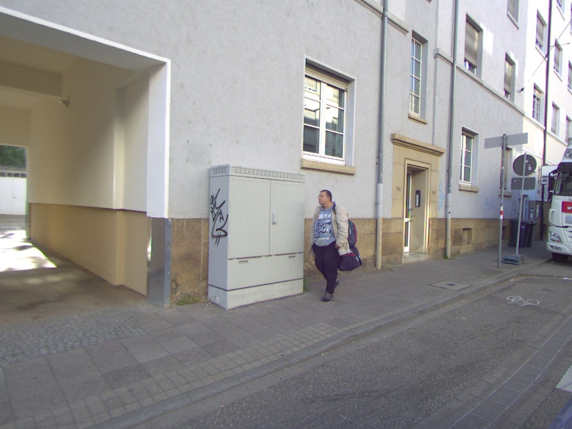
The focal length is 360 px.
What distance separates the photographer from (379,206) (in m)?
7.83

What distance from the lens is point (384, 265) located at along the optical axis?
8.10 metres

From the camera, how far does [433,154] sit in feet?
31.3

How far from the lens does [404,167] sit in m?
8.60

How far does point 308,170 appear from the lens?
6440 millimetres

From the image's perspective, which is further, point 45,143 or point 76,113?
point 45,143

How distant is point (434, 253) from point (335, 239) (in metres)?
5.64

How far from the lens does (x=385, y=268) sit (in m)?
7.64

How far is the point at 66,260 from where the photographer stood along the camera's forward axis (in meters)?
7.94

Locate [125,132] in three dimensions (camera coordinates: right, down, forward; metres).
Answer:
(-2.56, -1.26, 5.85)

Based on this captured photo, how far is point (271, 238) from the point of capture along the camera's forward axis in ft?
17.1

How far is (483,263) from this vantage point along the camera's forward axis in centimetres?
889

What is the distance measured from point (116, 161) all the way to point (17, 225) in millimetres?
15071

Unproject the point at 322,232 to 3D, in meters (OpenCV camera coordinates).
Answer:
(0.55, 0.25, 5.32)

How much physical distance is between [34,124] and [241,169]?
1005cm

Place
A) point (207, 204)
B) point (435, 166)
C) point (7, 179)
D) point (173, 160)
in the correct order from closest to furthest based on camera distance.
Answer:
point (173, 160) < point (207, 204) < point (435, 166) < point (7, 179)

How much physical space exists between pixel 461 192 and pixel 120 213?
9.49m

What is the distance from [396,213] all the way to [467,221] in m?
4.25

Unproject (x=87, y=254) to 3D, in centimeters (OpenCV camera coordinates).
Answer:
(-393, 76, 731)

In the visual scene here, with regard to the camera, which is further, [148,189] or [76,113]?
[76,113]

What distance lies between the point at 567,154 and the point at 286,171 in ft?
31.6

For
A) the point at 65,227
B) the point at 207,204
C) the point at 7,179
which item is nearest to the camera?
the point at 207,204

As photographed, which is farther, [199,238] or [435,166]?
[435,166]
